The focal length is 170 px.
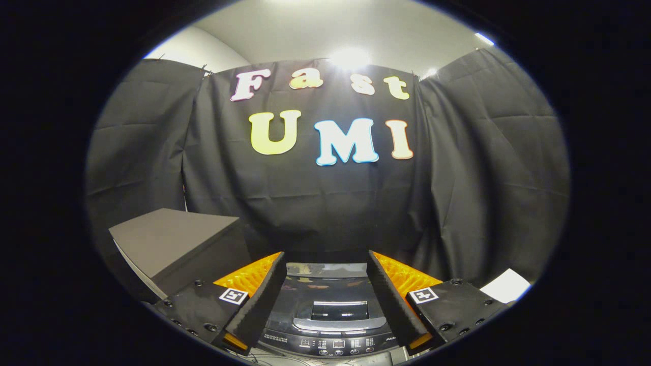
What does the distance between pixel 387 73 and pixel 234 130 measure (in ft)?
4.05

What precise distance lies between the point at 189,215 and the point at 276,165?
2.016ft

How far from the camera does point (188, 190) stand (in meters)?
0.76

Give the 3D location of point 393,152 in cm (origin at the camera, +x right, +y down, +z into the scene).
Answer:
(38.2, -25.8, 92.1)

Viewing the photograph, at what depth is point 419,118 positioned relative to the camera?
95.6 cm

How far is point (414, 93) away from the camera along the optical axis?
38.46 inches

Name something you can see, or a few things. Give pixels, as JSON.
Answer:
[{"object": "control panel", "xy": [330, 345]}, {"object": "washing machine", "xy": [328, 315]}]

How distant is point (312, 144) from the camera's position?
0.90 meters

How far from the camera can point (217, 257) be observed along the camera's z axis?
23.9 cm

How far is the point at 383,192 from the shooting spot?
941 mm

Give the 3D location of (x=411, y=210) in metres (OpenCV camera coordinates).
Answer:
(0.515, 0.148, 0.962)

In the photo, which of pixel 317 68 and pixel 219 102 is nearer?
pixel 219 102

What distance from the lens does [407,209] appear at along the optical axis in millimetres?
967

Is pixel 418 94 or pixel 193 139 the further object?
pixel 418 94

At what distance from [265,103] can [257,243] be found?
3.339ft

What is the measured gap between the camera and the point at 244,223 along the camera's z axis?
35.41 inches

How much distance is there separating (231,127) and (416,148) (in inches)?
46.29
